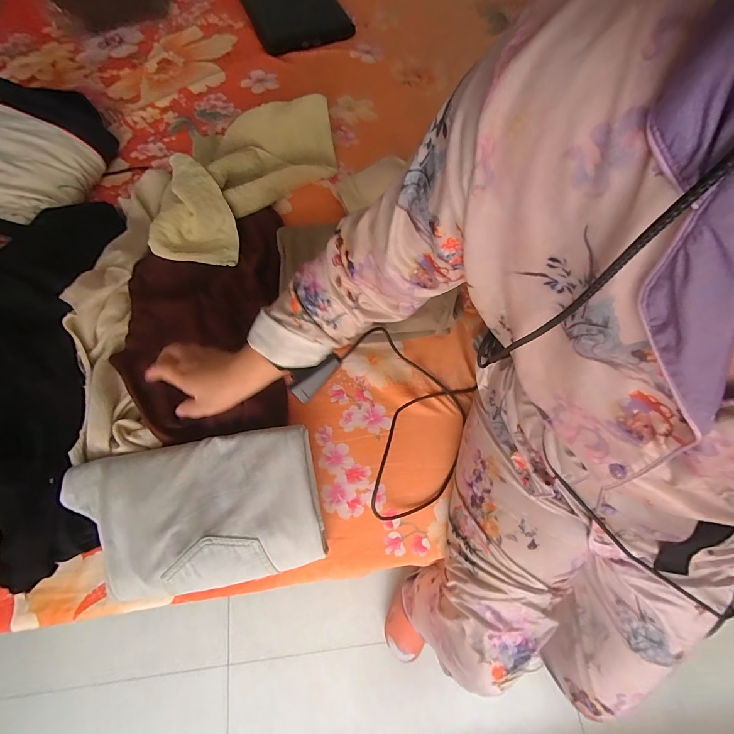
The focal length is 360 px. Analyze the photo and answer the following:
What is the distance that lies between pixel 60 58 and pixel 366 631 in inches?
63.68

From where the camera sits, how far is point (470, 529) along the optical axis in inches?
18.66

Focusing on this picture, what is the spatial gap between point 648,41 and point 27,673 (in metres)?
1.495

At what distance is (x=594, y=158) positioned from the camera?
169 millimetres

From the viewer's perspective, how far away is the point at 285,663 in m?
0.915

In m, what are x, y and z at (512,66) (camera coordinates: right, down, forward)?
(0.068, -0.141, 0.169)

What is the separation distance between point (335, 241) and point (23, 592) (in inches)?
24.31

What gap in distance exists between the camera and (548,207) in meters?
0.200

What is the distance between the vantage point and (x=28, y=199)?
2.157ft

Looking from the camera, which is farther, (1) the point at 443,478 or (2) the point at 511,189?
(1) the point at 443,478

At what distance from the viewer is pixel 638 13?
14.0 cm

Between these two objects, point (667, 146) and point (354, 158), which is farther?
point (354, 158)

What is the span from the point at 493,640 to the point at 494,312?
0.411 meters

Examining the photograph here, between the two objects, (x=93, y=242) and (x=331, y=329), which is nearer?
(x=331, y=329)

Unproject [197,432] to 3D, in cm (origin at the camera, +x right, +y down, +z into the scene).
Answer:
(-23.6, 9.0, 50.3)

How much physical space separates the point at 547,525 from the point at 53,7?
62.18 inches

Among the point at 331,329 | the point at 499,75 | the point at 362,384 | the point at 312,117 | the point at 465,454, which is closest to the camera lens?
the point at 499,75

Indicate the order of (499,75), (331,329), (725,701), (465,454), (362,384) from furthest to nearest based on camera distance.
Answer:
(725,701), (362,384), (465,454), (331,329), (499,75)

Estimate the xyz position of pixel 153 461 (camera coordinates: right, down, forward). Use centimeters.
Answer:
(-27.9, 12.3, 47.2)

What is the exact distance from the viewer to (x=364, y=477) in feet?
1.748

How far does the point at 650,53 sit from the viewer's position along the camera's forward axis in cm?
14.2

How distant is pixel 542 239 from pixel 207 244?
1.849 feet

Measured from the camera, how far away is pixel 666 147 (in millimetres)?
145
